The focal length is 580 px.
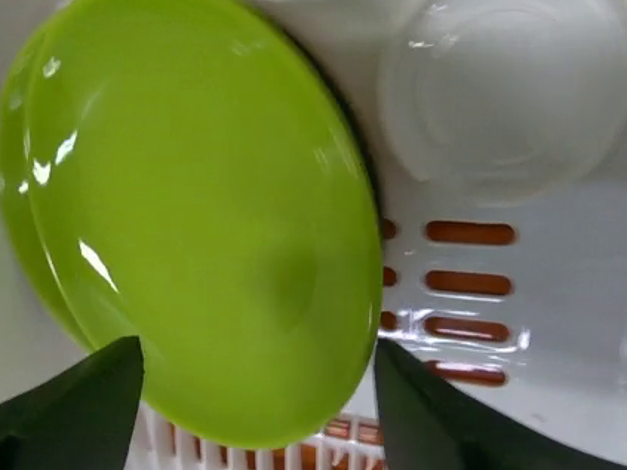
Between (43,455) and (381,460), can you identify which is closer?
(43,455)

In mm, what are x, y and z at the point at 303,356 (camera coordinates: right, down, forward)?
(-4, 41, 195)

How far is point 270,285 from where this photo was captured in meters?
0.197

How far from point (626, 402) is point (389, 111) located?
4.96 inches

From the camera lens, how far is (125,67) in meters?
0.190

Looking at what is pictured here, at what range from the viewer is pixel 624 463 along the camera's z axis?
203mm

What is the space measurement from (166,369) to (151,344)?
1.2 centimetres

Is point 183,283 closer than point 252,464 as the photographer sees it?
Yes

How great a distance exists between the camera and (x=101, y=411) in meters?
0.112

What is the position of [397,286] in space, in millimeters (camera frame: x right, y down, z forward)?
(31, 19, 214)

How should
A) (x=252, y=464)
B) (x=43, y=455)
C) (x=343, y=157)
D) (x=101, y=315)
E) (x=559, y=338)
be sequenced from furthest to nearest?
1. (x=252, y=464)
2. (x=101, y=315)
3. (x=559, y=338)
4. (x=343, y=157)
5. (x=43, y=455)

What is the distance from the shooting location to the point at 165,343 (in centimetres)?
22.2

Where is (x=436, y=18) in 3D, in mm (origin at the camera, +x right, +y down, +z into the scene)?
(36, -64, 180)

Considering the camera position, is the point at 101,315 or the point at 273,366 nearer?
the point at 273,366

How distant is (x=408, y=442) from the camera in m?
0.110

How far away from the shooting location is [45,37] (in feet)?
0.619

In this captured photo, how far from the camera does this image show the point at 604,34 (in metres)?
0.167

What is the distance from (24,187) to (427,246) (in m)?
0.153

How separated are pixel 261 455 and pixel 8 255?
0.468 ft

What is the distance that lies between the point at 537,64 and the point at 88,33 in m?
0.137

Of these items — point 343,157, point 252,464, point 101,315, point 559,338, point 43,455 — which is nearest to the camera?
point 43,455

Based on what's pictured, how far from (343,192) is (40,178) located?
121 mm

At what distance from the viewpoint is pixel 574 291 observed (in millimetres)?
193
